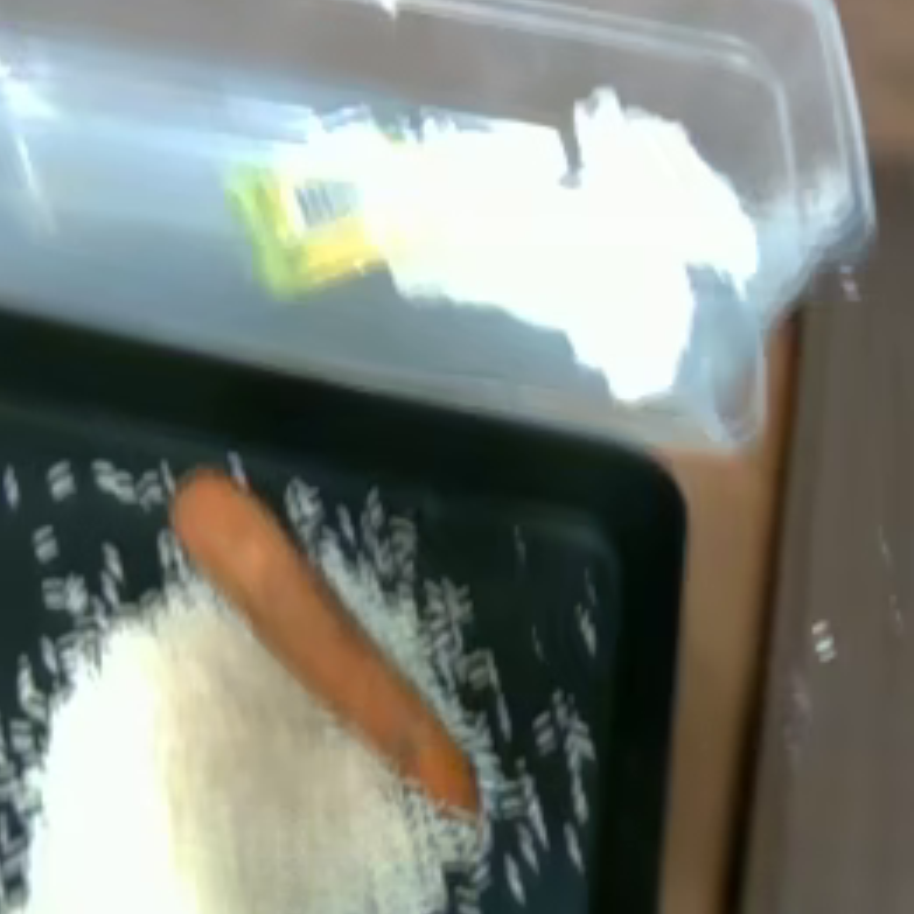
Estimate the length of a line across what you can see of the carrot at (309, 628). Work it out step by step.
True span ~ 12.5 cm
Opposite edges: (182, 478), (468, 814)
Span in the image = sqrt((468 - 182)**2 + (814 - 478)**2) = 441 px
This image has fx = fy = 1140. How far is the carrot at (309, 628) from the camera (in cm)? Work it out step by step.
Depth = focal length * true span / span in the image = 1140 * 12.5 / 441 = 32.3 cm
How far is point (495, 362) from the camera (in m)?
0.395
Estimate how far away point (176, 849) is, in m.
0.300
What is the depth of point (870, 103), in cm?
52.3
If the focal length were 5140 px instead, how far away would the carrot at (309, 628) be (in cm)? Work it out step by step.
Depth = focal length * true span / span in the image = 5140 * 12.5 / 441 = 145.7 cm
